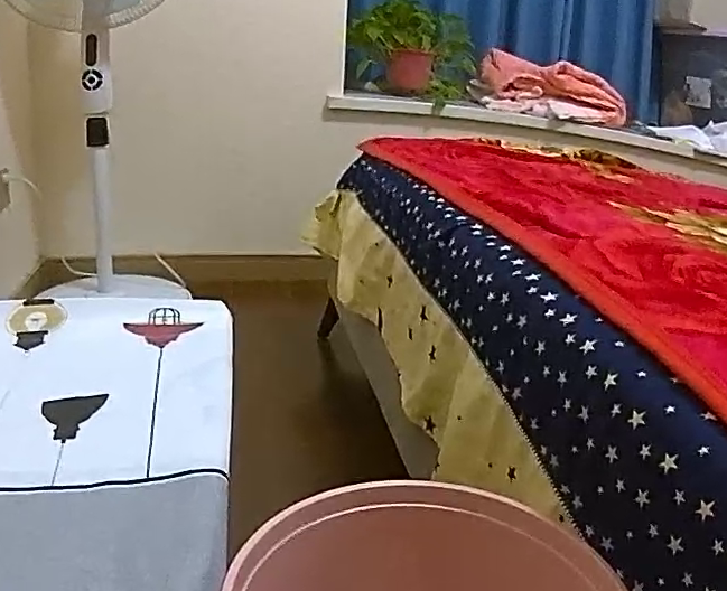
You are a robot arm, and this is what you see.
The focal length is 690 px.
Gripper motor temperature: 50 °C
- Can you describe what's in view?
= A bedroom with a bed, a standing fan, a cloth-covered surface with a lamp-like print, a round pink object in front, and a plant on the windowsill.
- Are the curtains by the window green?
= No, they're blue.
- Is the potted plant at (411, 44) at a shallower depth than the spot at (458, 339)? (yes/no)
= no
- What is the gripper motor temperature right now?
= 50 °C
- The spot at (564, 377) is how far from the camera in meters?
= 0.46
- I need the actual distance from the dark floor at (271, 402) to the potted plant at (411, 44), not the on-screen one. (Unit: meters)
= 1.14
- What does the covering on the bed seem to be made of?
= Fabric
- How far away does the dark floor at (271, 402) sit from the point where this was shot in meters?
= 1.26
